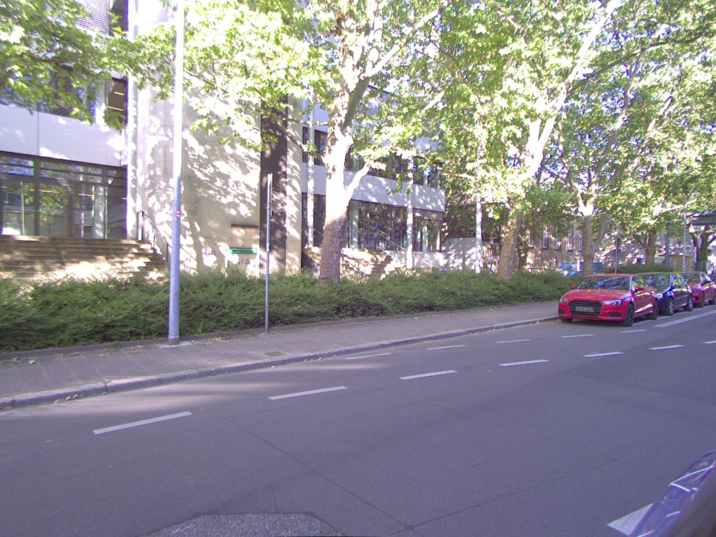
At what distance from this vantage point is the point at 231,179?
17.4 m

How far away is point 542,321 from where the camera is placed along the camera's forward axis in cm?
1325

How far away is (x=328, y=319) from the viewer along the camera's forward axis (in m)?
10.6

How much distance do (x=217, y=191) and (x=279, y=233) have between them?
3255 millimetres

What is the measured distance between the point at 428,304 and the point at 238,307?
636 centimetres

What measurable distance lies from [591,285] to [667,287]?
430 centimetres

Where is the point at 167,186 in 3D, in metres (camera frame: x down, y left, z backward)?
(-2.93, 7.08, -16.03)

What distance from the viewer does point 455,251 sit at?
148 ft

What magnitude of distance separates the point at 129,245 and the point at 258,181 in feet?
18.6

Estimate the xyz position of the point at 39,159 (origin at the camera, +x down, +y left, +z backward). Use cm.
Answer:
(-422, 1282, -1702)

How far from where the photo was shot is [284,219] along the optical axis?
19158 millimetres

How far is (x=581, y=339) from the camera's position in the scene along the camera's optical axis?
9807 mm

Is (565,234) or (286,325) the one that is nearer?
(286,325)

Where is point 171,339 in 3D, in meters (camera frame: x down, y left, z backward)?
(1.22, 3.34, -7.74)

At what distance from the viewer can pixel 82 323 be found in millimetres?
7079

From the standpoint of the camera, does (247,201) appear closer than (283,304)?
No

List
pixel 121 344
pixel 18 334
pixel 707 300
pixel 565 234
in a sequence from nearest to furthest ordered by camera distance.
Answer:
pixel 18 334 < pixel 121 344 < pixel 707 300 < pixel 565 234

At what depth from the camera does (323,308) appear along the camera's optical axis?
10517mm

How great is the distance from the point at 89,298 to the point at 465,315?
31.6 feet

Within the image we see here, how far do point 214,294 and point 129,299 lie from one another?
1.74 meters

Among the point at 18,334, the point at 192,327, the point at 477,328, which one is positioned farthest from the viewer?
the point at 477,328

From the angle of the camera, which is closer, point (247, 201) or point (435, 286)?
point (435, 286)

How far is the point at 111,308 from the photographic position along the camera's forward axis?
768 cm
